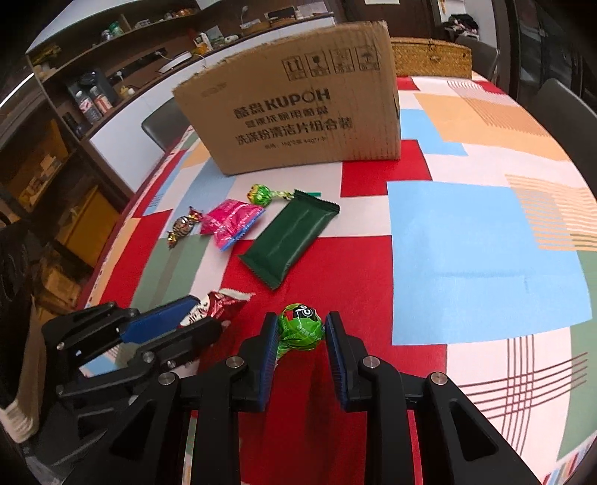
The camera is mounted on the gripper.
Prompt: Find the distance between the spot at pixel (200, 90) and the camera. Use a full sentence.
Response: Relative to the camera, the spot at pixel (200, 90) sits at a depth of 0.17 m.

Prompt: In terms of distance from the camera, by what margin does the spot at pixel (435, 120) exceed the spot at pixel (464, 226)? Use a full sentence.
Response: The spot at pixel (435, 120) sits deeper in the scene than the spot at pixel (464, 226), by 0.09 m.

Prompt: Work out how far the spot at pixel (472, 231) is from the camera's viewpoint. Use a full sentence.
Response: Along the camera's viewing axis, the spot at pixel (472, 231) is 0.16 m out.

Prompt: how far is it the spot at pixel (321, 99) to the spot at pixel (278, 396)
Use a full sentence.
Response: Measured point to point, the spot at pixel (321, 99) and the spot at pixel (278, 396) are 0.25 m apart.

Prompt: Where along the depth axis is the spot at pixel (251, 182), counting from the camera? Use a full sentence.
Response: Looking through the camera, the spot at pixel (251, 182) is about 0.27 m away.

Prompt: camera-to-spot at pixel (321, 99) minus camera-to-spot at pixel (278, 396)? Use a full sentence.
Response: The spot at pixel (321, 99) is more remote from the camera than the spot at pixel (278, 396) by 0.04 m.

